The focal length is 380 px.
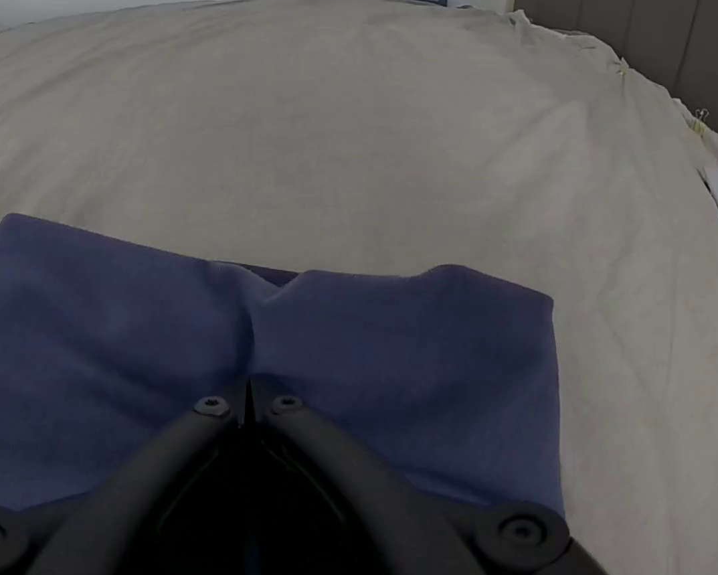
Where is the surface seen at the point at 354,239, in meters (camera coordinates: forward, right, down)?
(0.199, -0.002, -0.025)

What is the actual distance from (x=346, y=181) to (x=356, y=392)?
151 mm

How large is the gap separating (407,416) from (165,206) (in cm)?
16.9

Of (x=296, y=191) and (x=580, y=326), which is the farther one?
(x=296, y=191)

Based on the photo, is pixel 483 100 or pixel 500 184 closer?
pixel 500 184

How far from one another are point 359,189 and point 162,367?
157mm

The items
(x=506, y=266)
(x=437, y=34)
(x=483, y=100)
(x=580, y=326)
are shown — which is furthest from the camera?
(x=437, y=34)

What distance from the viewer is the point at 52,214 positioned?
16.9cm

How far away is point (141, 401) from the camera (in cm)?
10.5

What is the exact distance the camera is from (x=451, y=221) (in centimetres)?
22.0

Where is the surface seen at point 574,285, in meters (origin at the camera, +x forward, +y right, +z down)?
(0.200, 0.123, 0.004)

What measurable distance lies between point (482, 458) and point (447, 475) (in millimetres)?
11

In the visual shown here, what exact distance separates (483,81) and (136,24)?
1.927ft

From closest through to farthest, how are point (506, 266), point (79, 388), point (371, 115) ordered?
point (79, 388)
point (506, 266)
point (371, 115)

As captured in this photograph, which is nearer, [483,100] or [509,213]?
[509,213]

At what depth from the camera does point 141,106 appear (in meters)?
0.256

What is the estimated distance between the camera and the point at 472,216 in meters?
0.225

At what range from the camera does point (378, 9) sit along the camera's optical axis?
64.4 cm

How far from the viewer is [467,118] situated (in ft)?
1.007

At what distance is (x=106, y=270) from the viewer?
113mm

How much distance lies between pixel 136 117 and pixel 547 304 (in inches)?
11.94

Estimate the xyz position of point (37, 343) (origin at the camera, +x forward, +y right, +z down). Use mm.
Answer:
(96, -105, 25)

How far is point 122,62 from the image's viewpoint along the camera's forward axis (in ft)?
1.058
